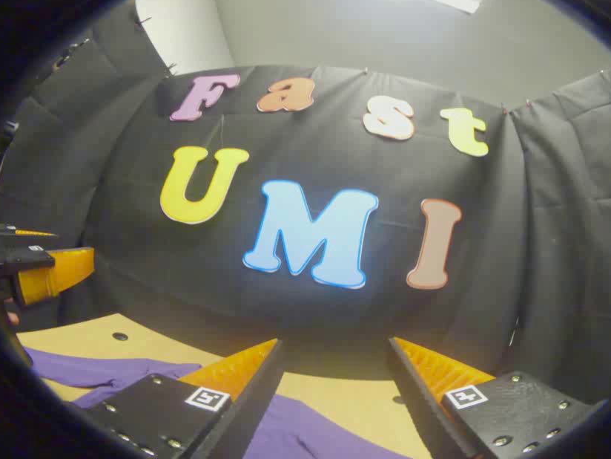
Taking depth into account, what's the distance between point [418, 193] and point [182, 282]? About 0.799 m, straight-line.
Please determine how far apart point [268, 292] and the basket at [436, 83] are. I can't spot any basket.
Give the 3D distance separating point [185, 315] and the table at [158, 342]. 0.153 m
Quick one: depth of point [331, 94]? Approximately 0.764 m.
